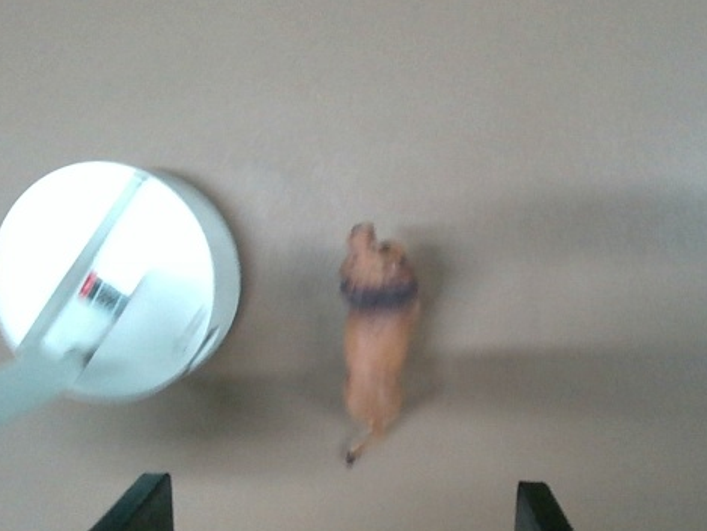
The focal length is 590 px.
* **3D distance between the lion at (380,340) and the surface at (379,21) (centimeters):** 16.1
* **the surface at (88,525) camera range (centimeters):** 34.3
* **more distant: the surface at (59,343) or the lion at (380,340):** surface at (59,343)
* **the surface at (419,199) depth (centimeters):** 30.0
